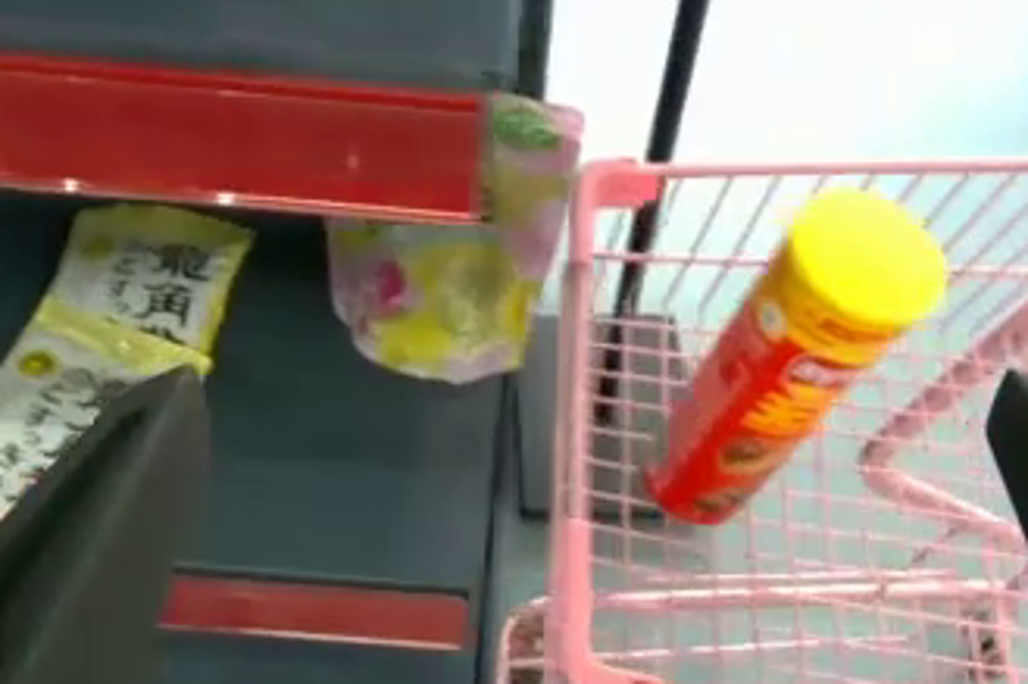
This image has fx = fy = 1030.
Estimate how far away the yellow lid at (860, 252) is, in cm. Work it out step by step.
Real size ≈ 6.9 cm
Edges: (804, 206), (932, 311)
Size in pixels = √((932 - 804)² + (311 - 206)²) = 166 px
Distance = focal length × real size / size in pixels = 1030 × 6.9 / 166 = 42.8 cm
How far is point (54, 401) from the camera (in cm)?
68.4
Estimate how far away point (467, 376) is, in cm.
72.5
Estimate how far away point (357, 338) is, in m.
0.736
